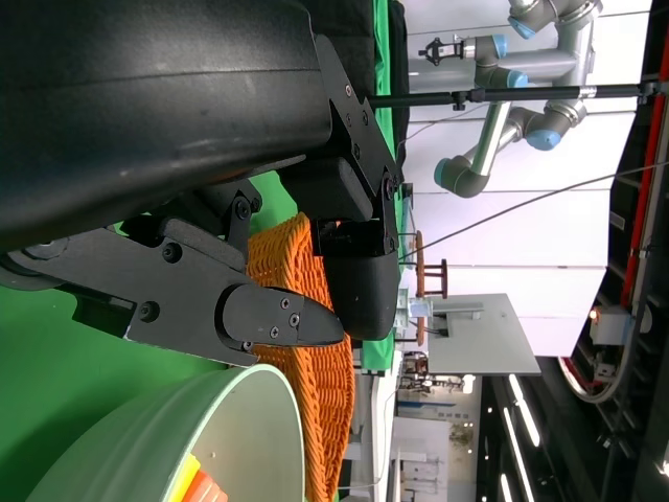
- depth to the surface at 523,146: 1.9 m.
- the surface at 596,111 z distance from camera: 1.8 m.
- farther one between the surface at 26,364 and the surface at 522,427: The surface at 522,427.
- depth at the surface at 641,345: 4.3 m.
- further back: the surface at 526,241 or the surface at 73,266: The surface at 526,241.
